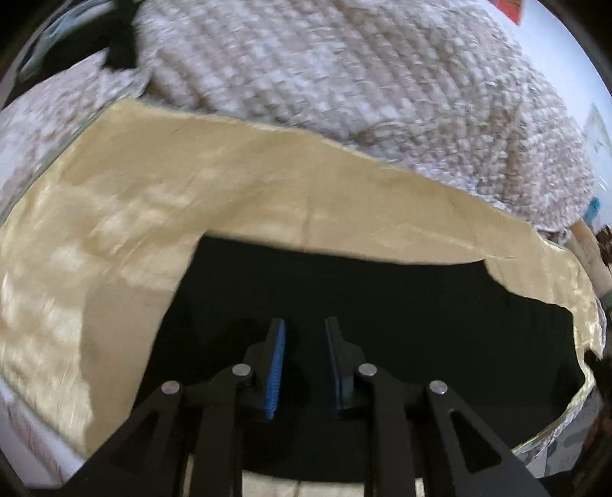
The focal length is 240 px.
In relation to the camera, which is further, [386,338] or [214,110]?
[214,110]

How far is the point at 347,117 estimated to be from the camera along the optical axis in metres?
0.364

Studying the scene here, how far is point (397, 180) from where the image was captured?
34.1 centimetres

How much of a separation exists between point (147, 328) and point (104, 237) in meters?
0.108

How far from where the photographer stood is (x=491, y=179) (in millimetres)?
415

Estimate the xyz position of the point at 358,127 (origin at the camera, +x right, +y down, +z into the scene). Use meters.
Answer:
(0.104, -0.248, 0.374)

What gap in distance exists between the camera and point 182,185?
22.9 cm

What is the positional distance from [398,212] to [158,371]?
0.981 ft

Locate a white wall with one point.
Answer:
(565,41)

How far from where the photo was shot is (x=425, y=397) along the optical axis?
0.062 meters

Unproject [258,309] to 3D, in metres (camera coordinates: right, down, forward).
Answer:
(-0.031, 0.033, 0.160)

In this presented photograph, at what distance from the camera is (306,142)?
338 mm

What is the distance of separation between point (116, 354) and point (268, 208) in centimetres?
18.7

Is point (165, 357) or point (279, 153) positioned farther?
point (279, 153)

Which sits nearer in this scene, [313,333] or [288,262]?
[313,333]

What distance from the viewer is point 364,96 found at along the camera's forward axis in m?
0.339

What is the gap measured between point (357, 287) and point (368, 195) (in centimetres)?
15.3

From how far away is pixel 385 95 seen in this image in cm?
32.9
